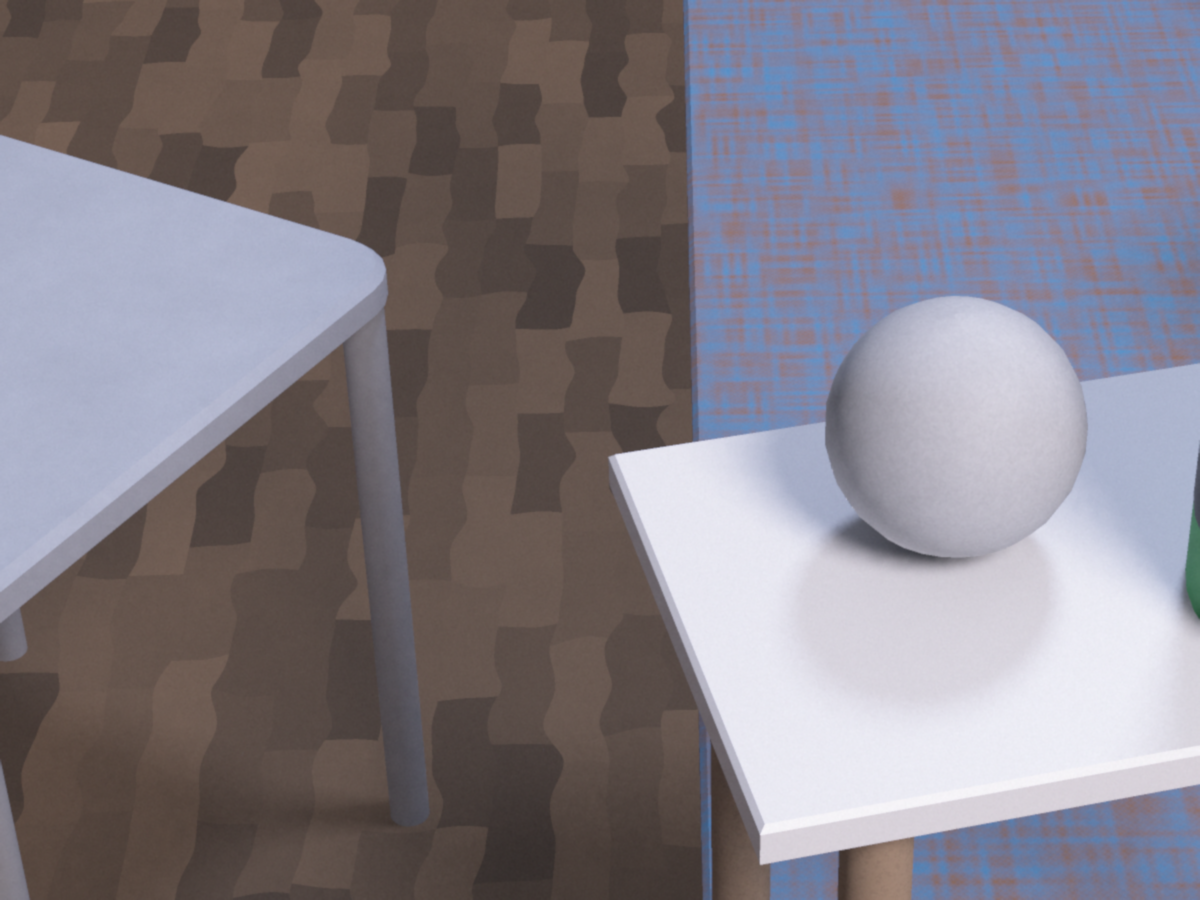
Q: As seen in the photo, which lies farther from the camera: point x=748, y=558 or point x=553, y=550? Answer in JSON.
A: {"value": "point x=553, y=550"}
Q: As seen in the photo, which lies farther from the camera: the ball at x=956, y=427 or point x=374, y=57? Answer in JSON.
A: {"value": "point x=374, y=57"}
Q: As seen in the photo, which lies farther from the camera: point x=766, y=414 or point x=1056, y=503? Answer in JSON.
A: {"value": "point x=766, y=414"}
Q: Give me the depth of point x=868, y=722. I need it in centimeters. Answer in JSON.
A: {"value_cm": 41.7}
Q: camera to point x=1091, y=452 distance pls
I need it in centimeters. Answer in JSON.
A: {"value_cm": 47.3}
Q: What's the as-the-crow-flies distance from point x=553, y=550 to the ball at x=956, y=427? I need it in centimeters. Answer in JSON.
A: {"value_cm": 177.7}
